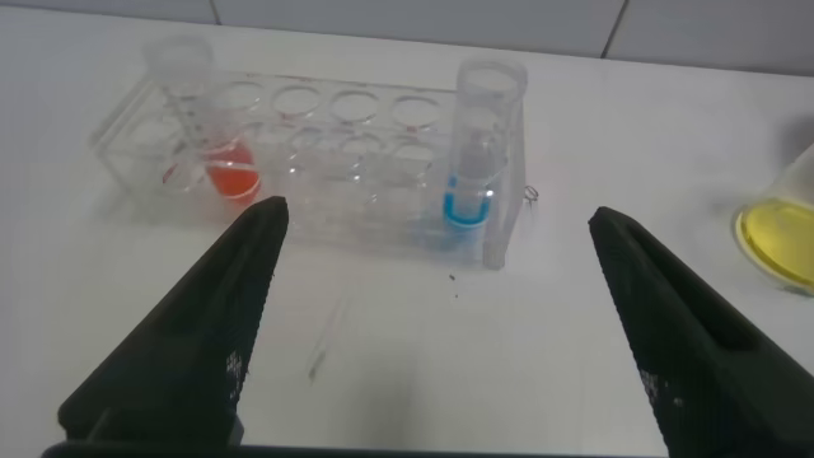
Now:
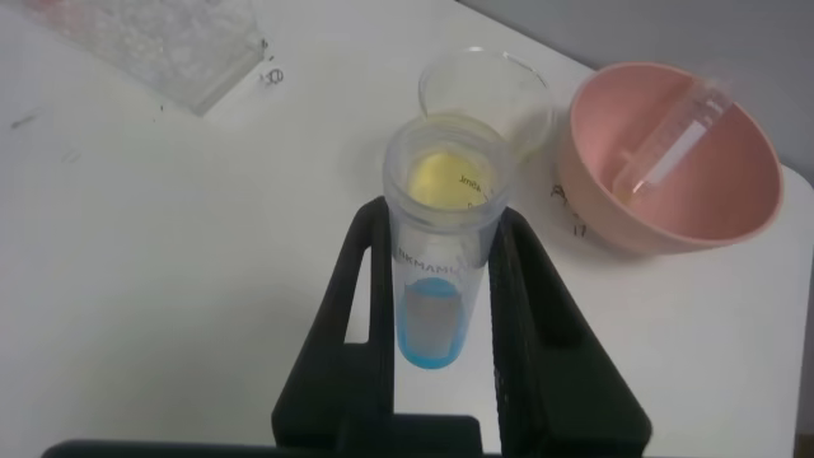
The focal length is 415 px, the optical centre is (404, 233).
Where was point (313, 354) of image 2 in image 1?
on the gripper
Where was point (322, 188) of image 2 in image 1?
hidden
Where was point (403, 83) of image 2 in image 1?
[643, 151]
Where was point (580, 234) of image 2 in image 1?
out of view
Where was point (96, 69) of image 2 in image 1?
[343, 263]
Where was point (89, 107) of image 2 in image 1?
[374, 312]
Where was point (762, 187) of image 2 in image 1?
out of view
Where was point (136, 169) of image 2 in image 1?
[491, 366]
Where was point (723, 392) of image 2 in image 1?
out of view
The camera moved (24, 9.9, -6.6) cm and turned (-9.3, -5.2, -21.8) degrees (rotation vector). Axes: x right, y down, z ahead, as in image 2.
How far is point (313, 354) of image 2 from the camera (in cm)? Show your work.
Match in image 1: it moves with the camera, so can't triangulate
Depth ≈ 7.7 cm
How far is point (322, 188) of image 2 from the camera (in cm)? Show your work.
Match in image 1: hidden, so can't triangulate
Depth ≈ 31.1 cm
